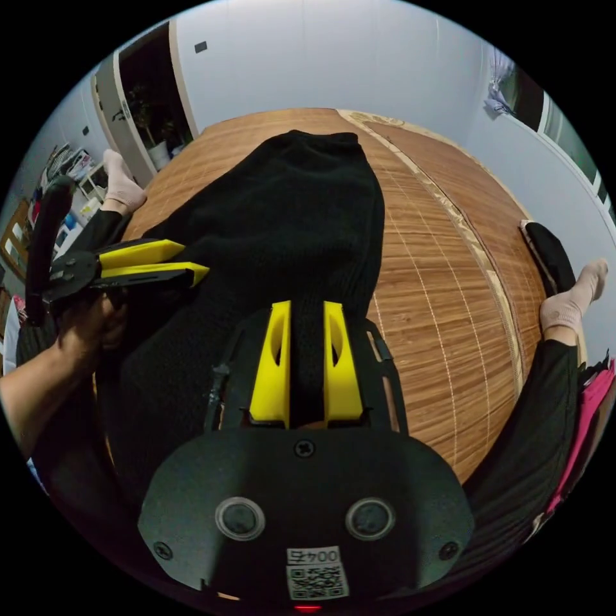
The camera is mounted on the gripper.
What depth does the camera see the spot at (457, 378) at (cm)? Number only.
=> 15.8
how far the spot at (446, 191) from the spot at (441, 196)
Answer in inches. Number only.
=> 1.7
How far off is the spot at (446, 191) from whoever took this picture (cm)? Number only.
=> 30.8
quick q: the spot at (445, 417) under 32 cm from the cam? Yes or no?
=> Yes
